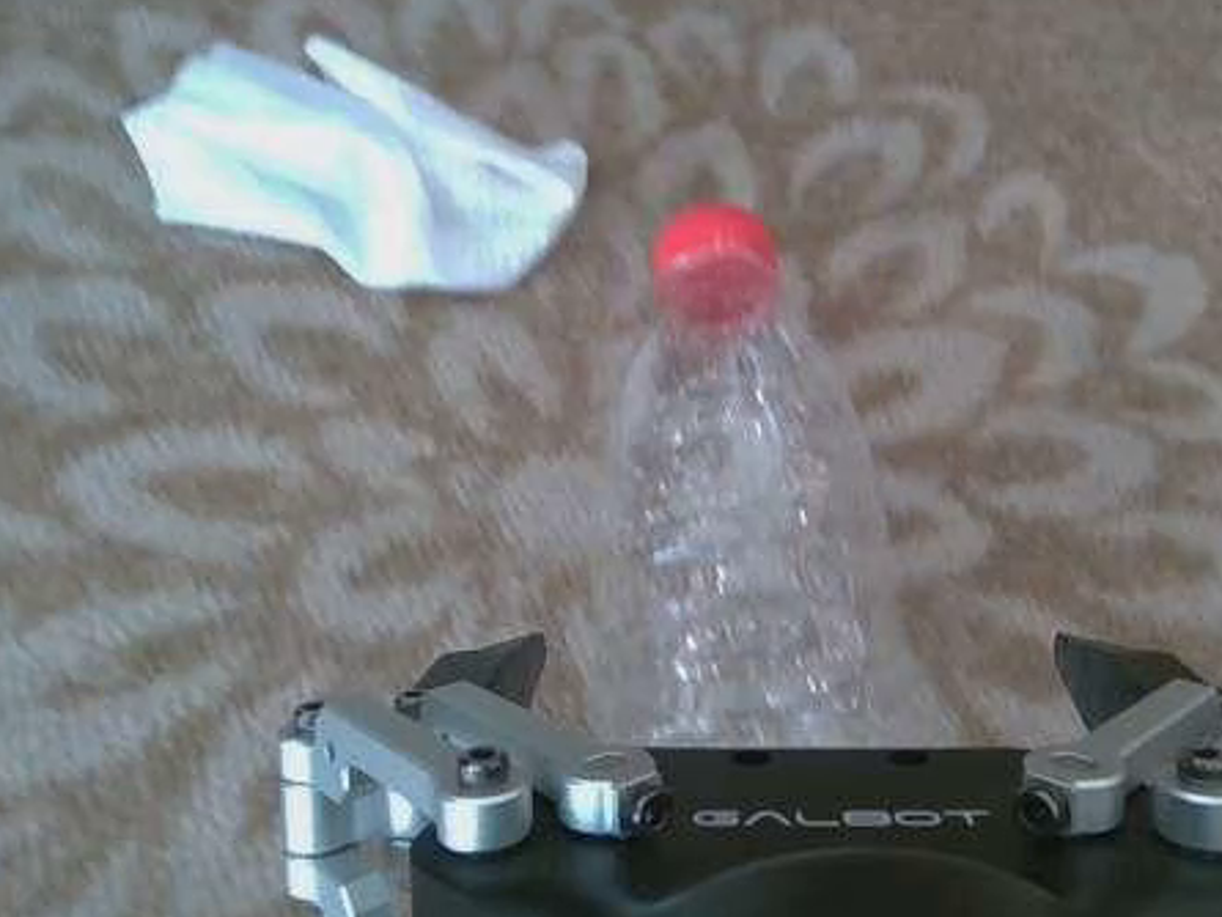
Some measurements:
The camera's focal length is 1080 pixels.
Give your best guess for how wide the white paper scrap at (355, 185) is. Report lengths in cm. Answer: 5.5 cm, roughly.
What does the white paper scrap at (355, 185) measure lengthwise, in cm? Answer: It measures roughly 11.4 cm.
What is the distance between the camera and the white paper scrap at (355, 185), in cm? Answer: Around 28.3 cm.
